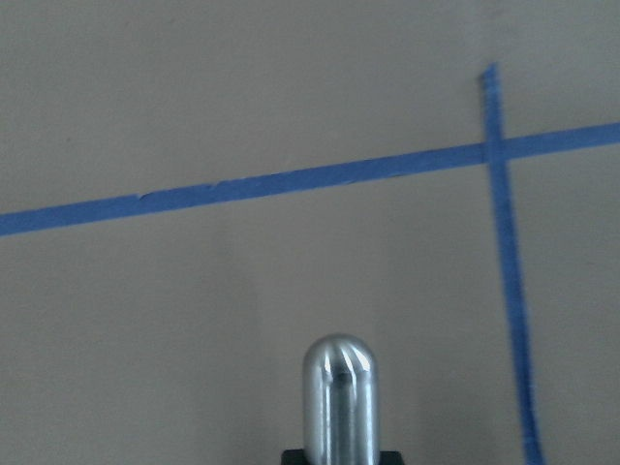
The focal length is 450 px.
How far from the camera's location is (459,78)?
216 millimetres

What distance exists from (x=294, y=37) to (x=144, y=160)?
9.1 cm

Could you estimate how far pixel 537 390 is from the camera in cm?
21.2

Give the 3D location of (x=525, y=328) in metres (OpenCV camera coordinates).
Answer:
(0.102, 0.044, 0.214)

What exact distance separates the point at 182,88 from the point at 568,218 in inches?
7.62

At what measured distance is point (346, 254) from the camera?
21.2cm

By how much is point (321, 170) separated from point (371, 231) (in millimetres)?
37

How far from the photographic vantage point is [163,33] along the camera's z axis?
0.212 m

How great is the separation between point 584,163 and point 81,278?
24.4 centimetres

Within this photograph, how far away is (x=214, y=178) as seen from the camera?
0.692 ft

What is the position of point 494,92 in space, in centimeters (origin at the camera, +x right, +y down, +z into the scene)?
(8.8, -6.9, 21.6)

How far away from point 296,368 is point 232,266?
0.056 meters

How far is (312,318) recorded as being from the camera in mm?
211

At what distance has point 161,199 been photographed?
0.688 feet

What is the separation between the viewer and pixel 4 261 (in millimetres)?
207

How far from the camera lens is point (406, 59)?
0.215m

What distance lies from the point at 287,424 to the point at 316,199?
0.347ft

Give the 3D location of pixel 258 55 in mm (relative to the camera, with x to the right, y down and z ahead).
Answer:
(-25, -85, 213)
